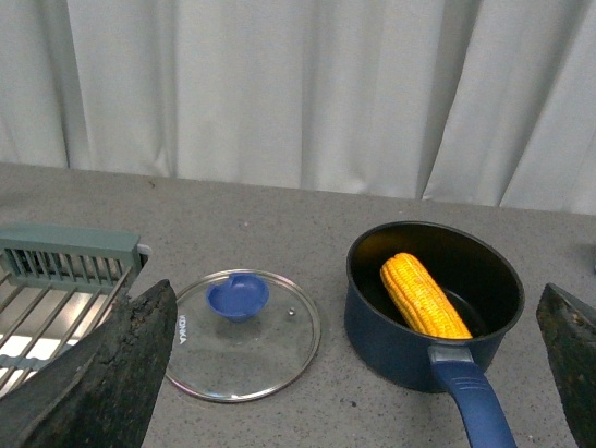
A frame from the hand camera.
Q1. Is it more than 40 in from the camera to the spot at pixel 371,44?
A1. No

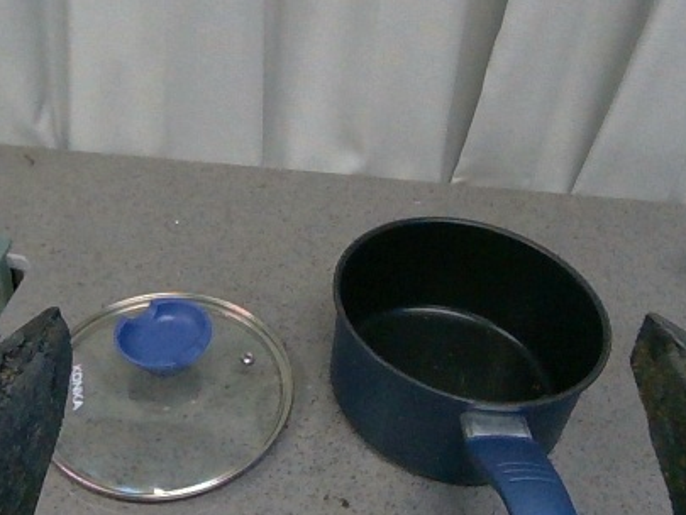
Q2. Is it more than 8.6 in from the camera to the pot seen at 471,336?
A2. Yes

